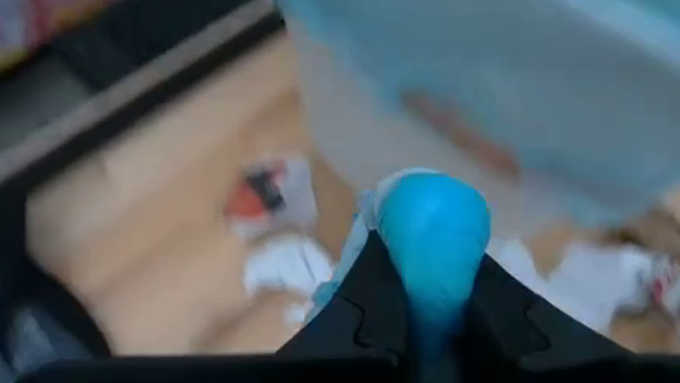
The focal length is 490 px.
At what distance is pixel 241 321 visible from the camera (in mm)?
373

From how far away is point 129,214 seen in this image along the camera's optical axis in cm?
40.4

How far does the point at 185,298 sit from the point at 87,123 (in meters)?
0.168

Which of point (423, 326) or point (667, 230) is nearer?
point (423, 326)

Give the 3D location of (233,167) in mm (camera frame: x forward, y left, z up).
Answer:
(422, 88, 21)

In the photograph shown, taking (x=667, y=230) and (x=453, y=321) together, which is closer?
(x=453, y=321)

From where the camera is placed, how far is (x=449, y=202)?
0.283ft

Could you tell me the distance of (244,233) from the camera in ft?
1.311

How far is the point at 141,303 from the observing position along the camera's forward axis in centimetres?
37.7

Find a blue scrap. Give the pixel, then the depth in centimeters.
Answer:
(432, 235), 8.2 centimeters

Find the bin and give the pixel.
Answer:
[576, 35]

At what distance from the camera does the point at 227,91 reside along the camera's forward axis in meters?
0.450

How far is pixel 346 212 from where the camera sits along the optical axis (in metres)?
0.409

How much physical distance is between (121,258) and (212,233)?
69 mm

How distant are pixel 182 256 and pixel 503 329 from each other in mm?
359

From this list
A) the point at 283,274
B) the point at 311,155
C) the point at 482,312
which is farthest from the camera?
the point at 311,155

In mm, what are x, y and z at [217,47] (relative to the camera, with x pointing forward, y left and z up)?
(451, 110, 131)

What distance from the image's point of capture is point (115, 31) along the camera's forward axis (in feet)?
2.535

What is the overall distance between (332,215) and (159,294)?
0.468ft
